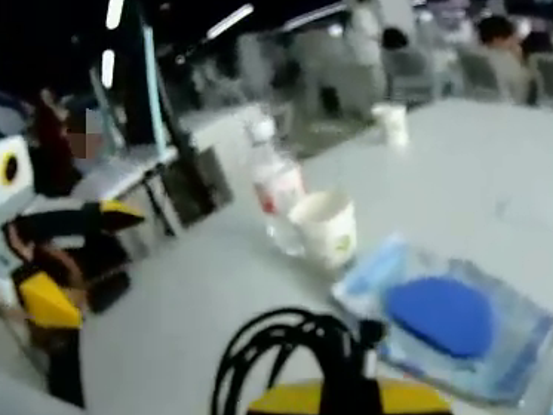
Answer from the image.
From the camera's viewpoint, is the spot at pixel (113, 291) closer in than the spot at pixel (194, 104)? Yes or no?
yes

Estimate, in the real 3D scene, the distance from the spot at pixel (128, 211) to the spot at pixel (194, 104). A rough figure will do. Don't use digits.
four thousand seven hundred twenty millimetres

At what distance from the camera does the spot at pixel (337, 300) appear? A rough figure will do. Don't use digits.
three hundred fourteen millimetres

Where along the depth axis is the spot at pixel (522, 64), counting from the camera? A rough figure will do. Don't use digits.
one thousand three hundred forty-three millimetres

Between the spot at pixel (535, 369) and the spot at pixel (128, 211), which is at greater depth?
the spot at pixel (128, 211)

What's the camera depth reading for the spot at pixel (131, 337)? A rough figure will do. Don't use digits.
three hundred seventy-seven millimetres

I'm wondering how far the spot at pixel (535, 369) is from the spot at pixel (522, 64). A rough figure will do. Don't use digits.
two thousand twenty-six millimetres

